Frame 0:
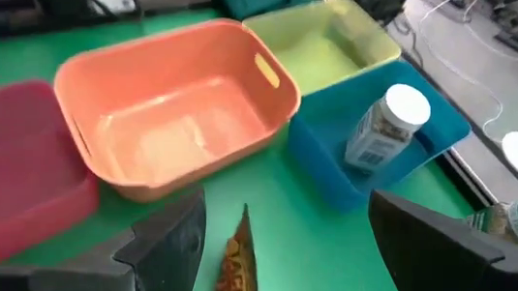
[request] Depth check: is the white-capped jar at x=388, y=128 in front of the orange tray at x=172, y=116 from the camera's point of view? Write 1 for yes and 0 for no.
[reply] 1
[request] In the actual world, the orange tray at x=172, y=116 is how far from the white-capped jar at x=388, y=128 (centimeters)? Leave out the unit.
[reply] 23.3
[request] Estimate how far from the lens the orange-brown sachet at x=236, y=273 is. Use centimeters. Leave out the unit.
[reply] 21.9
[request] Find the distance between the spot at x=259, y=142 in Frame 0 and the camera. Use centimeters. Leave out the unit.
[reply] 31.2
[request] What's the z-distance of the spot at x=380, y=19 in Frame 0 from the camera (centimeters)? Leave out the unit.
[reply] 191.5
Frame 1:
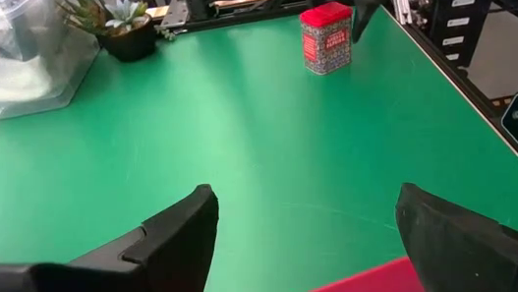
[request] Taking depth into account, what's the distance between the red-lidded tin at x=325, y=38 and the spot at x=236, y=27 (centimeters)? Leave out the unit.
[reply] 26.5
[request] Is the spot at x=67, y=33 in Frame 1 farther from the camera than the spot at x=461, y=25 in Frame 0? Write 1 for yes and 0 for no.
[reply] 0
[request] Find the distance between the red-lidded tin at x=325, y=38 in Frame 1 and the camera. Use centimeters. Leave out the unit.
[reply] 44.1
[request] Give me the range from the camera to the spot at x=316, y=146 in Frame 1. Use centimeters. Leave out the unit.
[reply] 37.5
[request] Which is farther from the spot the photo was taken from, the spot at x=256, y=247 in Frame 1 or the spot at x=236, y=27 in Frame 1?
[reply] spot at x=236, y=27 in Frame 1
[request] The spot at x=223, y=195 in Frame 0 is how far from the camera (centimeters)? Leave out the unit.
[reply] 32.9
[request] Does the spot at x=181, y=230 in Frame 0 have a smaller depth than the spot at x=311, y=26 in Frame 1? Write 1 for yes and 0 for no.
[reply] 1
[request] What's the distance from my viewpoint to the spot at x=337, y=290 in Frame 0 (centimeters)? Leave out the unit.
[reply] 30.0
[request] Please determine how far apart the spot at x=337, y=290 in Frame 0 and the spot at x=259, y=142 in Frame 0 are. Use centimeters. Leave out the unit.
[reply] 16.3
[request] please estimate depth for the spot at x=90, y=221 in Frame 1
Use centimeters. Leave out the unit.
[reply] 34.9
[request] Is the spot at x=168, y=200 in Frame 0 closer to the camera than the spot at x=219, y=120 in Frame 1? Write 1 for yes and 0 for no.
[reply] 1
